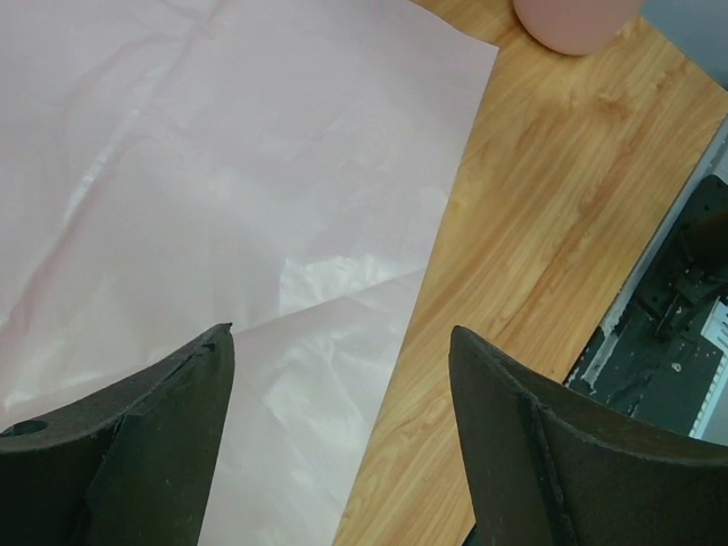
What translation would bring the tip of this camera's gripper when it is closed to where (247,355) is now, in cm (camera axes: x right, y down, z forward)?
(-7.8, 4.1, 20.7)

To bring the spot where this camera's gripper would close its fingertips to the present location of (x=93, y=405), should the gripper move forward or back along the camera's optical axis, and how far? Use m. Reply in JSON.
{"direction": "back", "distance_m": 0.066}

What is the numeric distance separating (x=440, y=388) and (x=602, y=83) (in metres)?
0.402

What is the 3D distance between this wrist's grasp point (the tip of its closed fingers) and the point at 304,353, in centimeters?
22.7

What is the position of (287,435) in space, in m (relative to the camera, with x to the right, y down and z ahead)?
(-0.055, 0.116, 0.347)

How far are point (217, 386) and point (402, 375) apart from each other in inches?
10.72

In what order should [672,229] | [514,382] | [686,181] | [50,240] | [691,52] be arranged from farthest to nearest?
1. [691,52]
2. [686,181]
3. [672,229]
4. [50,240]
5. [514,382]

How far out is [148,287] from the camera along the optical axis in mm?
350

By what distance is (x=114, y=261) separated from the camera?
0.349 metres

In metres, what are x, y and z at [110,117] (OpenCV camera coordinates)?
(-0.201, -0.123, 0.381)

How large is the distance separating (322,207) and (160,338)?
16.4cm

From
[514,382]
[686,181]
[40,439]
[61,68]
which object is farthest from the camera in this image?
[686,181]

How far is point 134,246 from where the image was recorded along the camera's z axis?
35.6cm

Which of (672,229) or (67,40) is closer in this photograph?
(67,40)

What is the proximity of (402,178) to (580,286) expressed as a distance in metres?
0.194

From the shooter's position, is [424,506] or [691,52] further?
[691,52]

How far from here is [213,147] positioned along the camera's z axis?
0.399 metres

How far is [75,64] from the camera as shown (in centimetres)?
38.6

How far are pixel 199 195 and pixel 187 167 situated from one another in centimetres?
2.6

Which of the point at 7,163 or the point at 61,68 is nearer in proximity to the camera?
the point at 7,163

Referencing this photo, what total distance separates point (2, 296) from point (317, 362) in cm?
22.2

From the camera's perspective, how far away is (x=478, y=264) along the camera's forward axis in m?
0.438

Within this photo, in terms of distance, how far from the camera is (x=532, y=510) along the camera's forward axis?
84 mm

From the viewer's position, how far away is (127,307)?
342mm

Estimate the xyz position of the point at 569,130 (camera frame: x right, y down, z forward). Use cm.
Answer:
(21.4, -14.9, 52.0)

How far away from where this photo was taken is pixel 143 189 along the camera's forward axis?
1.218 feet

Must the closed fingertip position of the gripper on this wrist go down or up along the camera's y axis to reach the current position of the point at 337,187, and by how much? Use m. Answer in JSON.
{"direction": "up", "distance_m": 0.092}
